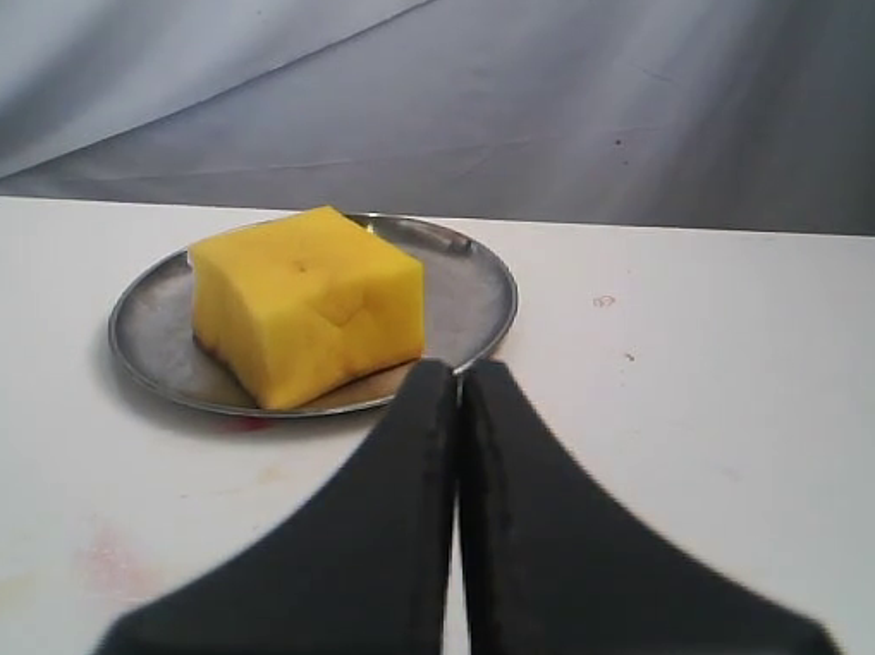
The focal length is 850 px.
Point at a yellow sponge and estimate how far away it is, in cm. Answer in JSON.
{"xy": [305, 301], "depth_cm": 46.4}
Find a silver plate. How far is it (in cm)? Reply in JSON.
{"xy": [470, 284], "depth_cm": 58.9}
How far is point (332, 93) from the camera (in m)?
1.20
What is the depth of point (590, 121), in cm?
121.4
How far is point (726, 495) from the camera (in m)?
0.41
